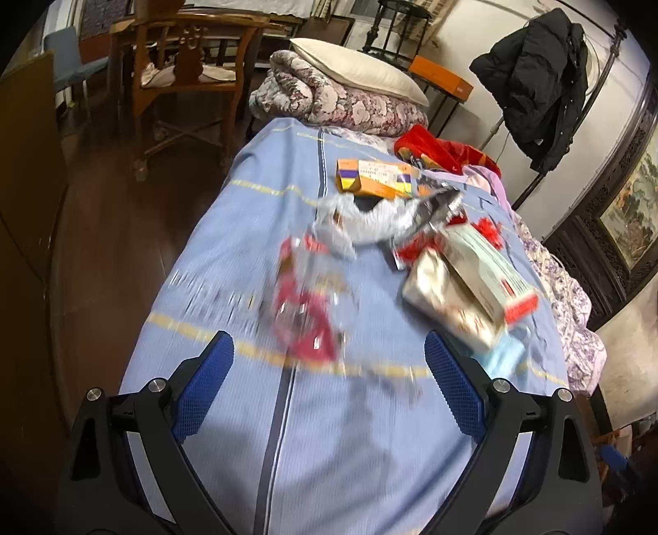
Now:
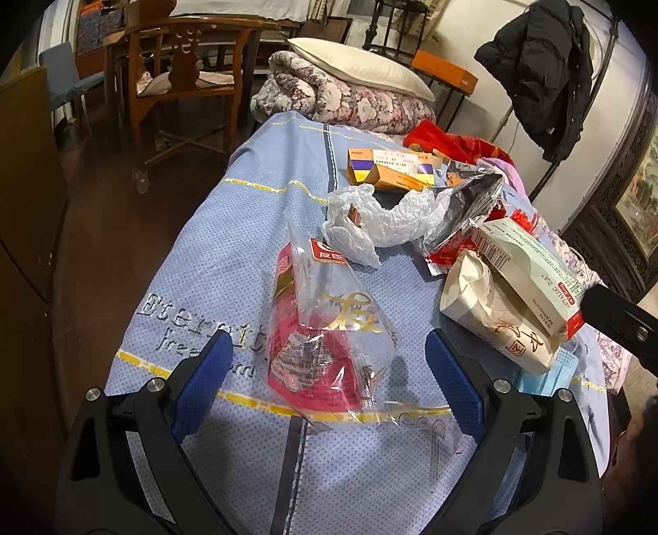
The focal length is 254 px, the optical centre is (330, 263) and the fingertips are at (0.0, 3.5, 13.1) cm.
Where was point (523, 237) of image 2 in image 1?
[477, 241]
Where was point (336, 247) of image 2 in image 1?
[322, 241]
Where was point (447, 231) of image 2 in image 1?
[414, 233]
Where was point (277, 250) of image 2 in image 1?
[277, 241]
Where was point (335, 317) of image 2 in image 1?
[319, 293]
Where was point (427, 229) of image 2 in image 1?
[397, 231]
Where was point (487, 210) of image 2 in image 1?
[445, 218]
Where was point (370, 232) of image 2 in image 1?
[349, 231]
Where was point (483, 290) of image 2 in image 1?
[436, 281]
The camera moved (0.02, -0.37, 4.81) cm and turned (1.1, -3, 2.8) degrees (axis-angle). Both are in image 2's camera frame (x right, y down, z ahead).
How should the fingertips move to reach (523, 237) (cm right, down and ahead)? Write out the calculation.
In image 1: (477, 241)
Lens distortion: too large to triangulate
Depth ~ 14.6 cm
Right of the camera ~ 14.2 cm
Down from the camera ~ -1.9 cm
Offset = (right, down, depth) - fingertips = (14.2, -1.9, 14.6) - (0.0, 3.5, 13.1) = (14.2, -5.4, 1.5) cm
Between the fingers? no
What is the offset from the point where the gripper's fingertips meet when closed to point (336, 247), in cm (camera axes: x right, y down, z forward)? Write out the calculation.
In image 1: (322, 241)
Lens distortion: small
Corrected for the turn = (322, 241) rotated by (-1.1, 3, -2.8) degrees = (334, 246)
Shift in x = 334 - 336 = -2 px, too small to triangulate
Depth ~ 16.4 cm
Right of the camera = (x - centre x) * depth / focal length = (336 - 330) * 16.4 / 254 = 0.4 cm
Down from the camera = (y - centre y) * depth / focal length = (247 - 263) * 16.4 / 254 = -1.0 cm
Offset = (right, down, depth) - fingertips = (0.4, -1.0, 16.4) - (0.0, 3.5, 13.1) = (0.4, -4.5, 3.3) cm
Between the fingers? no
